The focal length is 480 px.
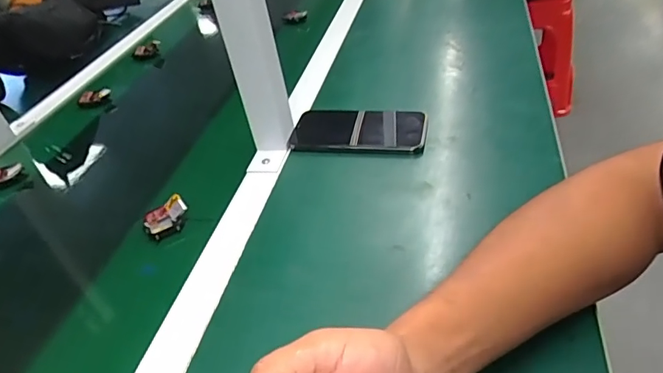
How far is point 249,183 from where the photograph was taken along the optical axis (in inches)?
21.46

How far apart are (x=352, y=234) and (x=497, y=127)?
0.707 ft

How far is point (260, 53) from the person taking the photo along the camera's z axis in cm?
52.3

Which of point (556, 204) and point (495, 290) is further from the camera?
point (556, 204)

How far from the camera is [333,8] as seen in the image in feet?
3.654

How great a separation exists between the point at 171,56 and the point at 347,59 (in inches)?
13.83

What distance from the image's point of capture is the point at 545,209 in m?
0.342

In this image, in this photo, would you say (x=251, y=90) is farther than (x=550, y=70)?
No

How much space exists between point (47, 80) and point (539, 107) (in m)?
0.839

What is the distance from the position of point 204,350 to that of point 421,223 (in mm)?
221

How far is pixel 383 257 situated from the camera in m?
0.432

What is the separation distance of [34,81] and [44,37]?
0.109 m

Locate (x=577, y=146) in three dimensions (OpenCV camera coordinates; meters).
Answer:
(0.837, -0.138, 1.643)

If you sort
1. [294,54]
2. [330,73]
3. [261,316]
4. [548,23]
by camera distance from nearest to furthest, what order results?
[261,316]
[330,73]
[294,54]
[548,23]

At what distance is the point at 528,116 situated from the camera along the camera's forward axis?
0.553 m

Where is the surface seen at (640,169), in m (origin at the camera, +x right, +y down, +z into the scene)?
(0.222, -0.012, 0.347)

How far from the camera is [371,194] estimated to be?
49.5 cm

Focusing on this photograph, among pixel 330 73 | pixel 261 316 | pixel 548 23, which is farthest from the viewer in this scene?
pixel 548 23

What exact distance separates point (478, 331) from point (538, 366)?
0.241 feet

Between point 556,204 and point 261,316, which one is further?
point 261,316

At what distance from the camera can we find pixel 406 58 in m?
0.775

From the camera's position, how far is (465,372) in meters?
0.284

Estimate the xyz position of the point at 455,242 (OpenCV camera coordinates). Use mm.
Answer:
(113, 51, 440)
